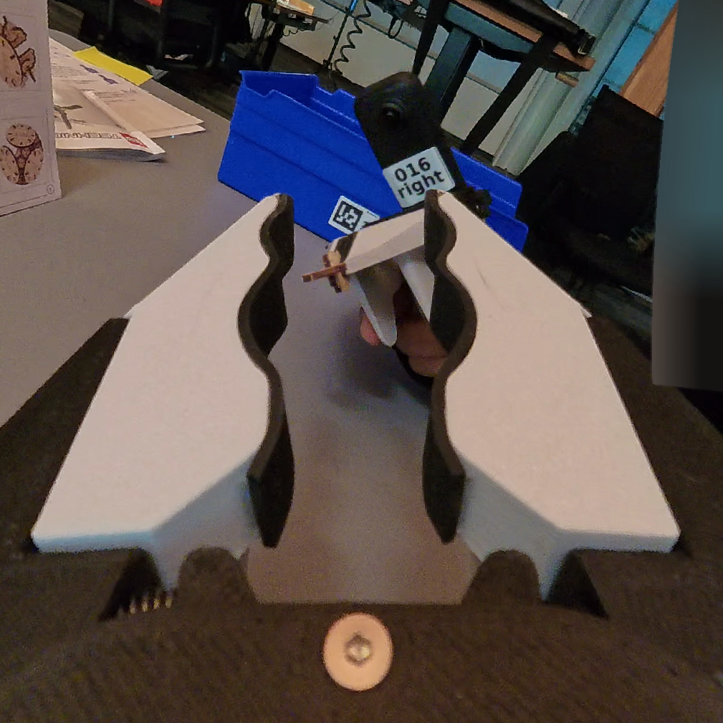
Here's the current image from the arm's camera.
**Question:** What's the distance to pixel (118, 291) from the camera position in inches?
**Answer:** 12.8

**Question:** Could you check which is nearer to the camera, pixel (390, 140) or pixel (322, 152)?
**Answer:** pixel (390, 140)

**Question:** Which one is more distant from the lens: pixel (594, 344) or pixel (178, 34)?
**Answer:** pixel (178, 34)

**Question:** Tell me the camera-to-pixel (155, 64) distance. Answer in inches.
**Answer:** 84.5

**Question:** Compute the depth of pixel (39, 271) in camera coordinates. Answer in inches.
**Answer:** 12.1

